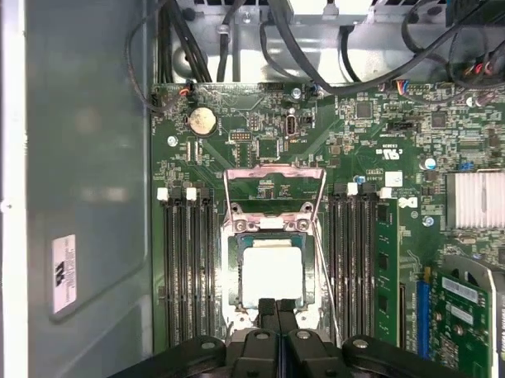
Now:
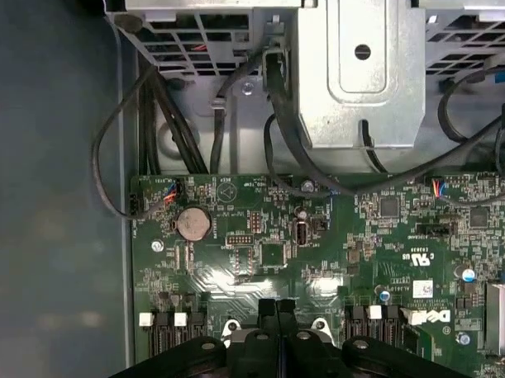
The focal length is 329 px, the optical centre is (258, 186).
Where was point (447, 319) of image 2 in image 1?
[415, 205]
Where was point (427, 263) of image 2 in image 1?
[397, 157]
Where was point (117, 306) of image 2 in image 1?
[139, 184]
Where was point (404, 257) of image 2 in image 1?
[377, 151]
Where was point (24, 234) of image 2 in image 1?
[85, 66]
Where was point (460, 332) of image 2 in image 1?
[426, 216]
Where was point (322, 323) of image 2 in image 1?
[310, 208]
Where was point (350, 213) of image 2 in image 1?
[332, 114]
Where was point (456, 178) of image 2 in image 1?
[419, 87]
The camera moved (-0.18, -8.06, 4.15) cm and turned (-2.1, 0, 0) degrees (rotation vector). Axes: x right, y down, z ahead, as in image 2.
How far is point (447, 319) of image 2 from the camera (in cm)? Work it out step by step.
In image 1: (415, 205)
Lens distortion: small
Corrected for the turn = (415, 205) rotated by (2.1, 0, 0) degrees = (415, 193)
Shift in y = 193 - 319 = -126 px
Pixels from centre = 193 - 186 = 7 px
Depth = (focal length · move down - pixels from centre · move ahead) / shift = (329 · (-8.06) - 7 · 4.15) / (-126) = (-2651.74 - 29.05) / (-126) = -2680.79 / (-126) = 21.3 cm
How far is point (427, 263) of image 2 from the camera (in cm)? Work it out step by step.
In image 1: (397, 157)
Lens distortion: small
Corrected for the turn = (397, 157) rotated by (2.1, 0, 0) degrees = (398, 145)
Shift in y = 145 - 263 = -118 px
Pixels from centre = 145 - 186 = -41 px
Depth = (focal length · move down - pixels from centre · move ahead) / shift = (329 · (-8.06) - (-41) · 4.15) / (-118) = (-2651.74 - (-170.15)) / (-118) = -2481.59 / (-118) = 21.0 cm
